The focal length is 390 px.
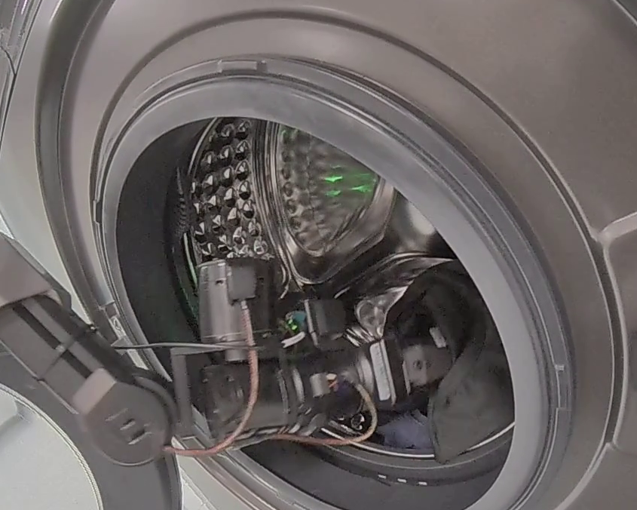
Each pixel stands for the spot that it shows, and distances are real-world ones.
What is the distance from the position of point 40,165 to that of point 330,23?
25.7 centimetres

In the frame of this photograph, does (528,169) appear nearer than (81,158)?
Yes

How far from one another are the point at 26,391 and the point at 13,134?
0.219 metres

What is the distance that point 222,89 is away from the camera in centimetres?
15.2

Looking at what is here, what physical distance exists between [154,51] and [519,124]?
154mm

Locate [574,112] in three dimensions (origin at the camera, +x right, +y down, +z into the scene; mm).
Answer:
(67, -42, 96)

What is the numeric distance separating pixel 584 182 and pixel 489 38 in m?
0.047

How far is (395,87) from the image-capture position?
0.405ft

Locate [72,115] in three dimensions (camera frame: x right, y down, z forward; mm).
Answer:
(-149, -95, 226)

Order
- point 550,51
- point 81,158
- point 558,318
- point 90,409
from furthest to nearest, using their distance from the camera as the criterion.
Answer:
point 81,158
point 90,409
point 558,318
point 550,51

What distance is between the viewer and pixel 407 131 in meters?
0.124

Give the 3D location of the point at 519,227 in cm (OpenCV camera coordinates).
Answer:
(6.0, -1.1, 11.4)

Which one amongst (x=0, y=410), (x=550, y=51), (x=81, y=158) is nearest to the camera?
(x=550, y=51)

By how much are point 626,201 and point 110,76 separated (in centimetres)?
22.9

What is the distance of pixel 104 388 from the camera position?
0.617 feet

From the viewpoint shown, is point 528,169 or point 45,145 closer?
point 528,169

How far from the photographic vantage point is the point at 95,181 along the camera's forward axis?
249 millimetres

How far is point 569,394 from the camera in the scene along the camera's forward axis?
0.391 ft

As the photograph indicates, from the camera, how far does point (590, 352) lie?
0.370ft

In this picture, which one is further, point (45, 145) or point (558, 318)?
point (45, 145)

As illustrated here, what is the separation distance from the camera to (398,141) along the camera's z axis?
124mm

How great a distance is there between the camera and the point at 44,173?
27.5 cm

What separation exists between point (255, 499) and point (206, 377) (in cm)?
23.0
